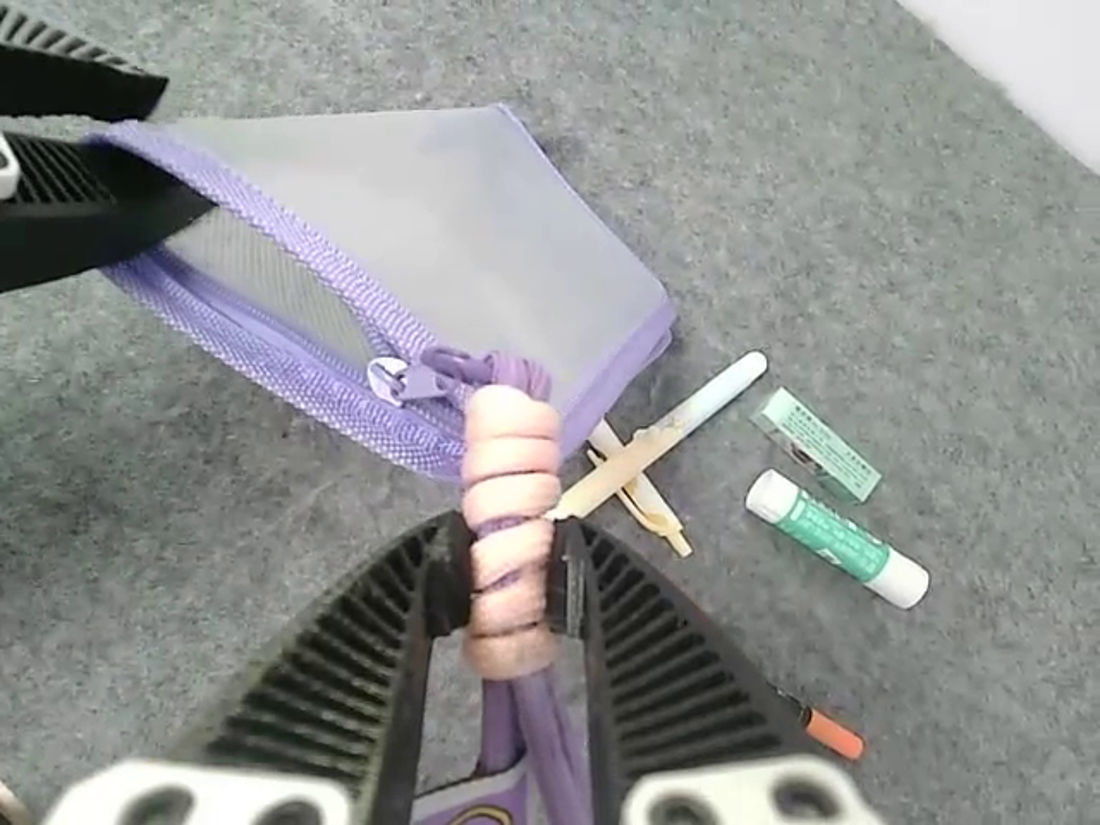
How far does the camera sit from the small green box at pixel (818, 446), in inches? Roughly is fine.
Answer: About 13 inches
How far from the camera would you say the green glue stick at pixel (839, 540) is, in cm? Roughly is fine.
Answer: About 32 centimetres
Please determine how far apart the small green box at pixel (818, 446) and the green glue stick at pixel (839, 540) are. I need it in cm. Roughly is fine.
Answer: About 4 centimetres
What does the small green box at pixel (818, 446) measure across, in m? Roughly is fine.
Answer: About 0.02 metres
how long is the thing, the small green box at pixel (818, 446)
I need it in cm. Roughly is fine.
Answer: About 6 centimetres
